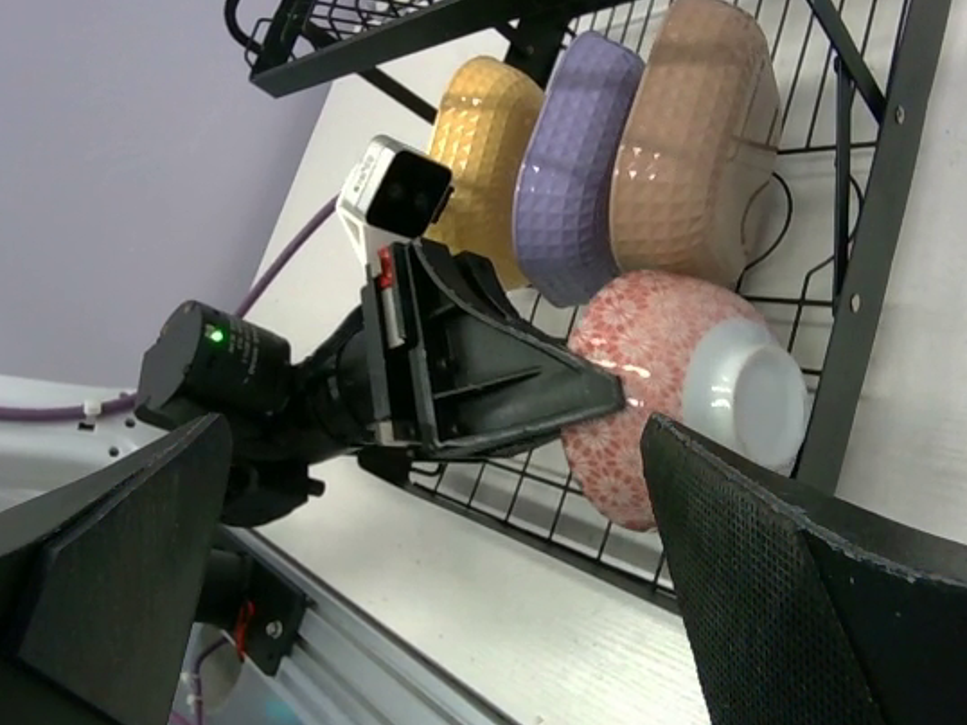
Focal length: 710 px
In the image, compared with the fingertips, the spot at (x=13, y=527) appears lower.
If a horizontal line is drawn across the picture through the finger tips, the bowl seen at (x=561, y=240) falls above it.
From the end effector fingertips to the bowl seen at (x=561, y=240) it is 23.3 centimetres.
